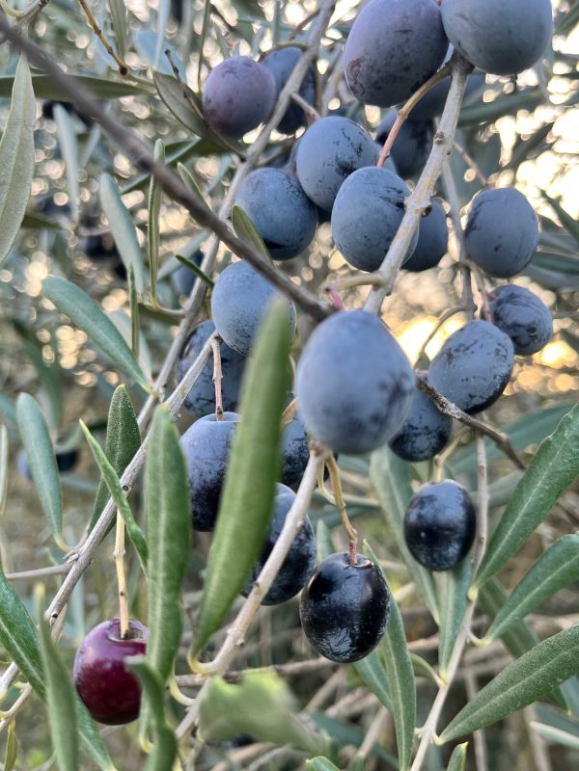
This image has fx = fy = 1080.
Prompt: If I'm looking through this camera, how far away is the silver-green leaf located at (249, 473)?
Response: Somewhere near 15.3 cm.

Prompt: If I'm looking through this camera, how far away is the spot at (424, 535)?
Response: Somewhere near 27.2 cm.

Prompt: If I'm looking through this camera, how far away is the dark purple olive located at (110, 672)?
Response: Somewhere near 20.8 cm.

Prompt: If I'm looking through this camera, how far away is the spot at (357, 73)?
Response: Somewhere near 24.6 cm.

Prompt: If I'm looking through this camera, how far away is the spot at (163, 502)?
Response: Somewhere near 16.8 cm.

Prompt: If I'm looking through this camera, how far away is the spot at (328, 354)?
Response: Somewhere near 15.9 cm.

